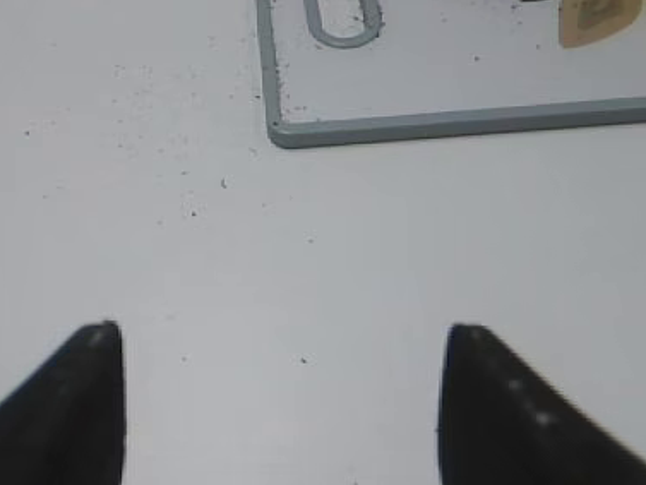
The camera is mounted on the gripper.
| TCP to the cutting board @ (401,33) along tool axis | 13.8 in |
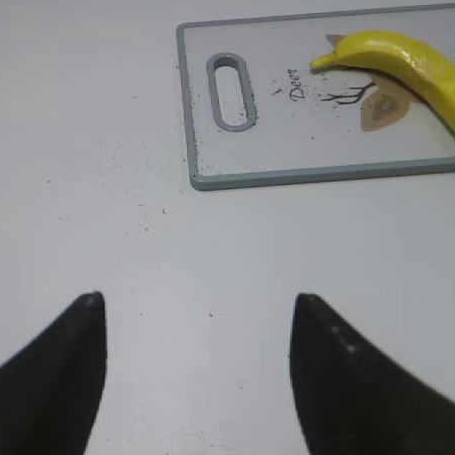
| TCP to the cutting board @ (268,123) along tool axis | 13.7 in |
